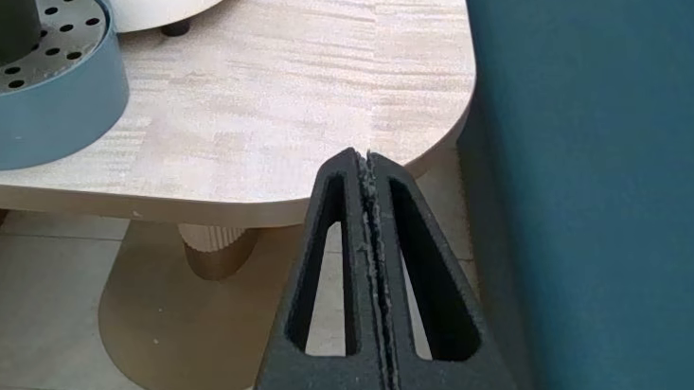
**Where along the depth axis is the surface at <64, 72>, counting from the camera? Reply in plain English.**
The camera is 30.9 centimetres from the surface at <64, 72>.

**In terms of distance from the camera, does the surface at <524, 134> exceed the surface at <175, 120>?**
yes

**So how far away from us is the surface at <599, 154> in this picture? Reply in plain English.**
81.4 centimetres or so.

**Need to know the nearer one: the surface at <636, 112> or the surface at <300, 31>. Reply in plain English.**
The nearer one is the surface at <300, 31>.

